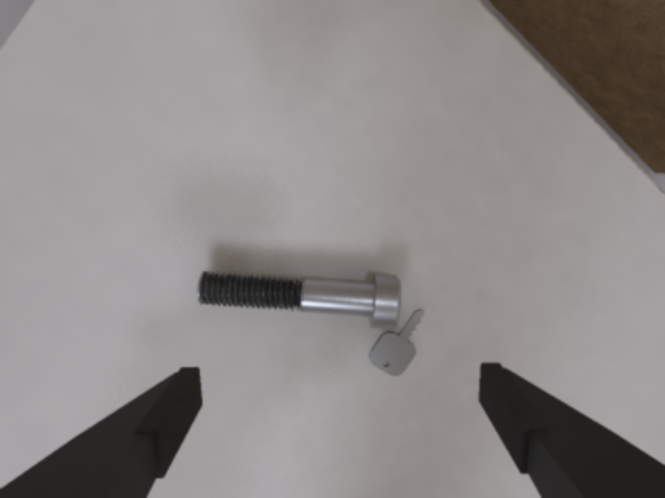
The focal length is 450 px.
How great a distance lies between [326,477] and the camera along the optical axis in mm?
299

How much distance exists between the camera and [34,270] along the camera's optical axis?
0.884 ft

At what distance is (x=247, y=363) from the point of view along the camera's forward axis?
0.925 ft

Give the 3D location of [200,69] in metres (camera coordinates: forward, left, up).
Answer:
(0.246, 0.072, 0.099)

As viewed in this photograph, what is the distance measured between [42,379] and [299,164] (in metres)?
0.21

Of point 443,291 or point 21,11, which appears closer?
point 443,291

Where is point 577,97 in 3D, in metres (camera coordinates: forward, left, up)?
(0.943, -0.515, 0.319)

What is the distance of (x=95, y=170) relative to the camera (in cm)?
25.7

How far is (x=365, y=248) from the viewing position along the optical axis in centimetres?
26.7

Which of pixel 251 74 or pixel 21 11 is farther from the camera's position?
pixel 21 11

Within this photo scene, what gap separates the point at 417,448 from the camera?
29.4cm

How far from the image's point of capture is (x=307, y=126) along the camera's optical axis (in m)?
0.25

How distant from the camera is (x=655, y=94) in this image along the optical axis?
0.76m

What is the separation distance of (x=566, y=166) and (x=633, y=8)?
0.57 m

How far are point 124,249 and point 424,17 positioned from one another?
215mm

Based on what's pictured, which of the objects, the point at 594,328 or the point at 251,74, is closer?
the point at 251,74

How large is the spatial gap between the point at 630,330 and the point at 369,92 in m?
0.22
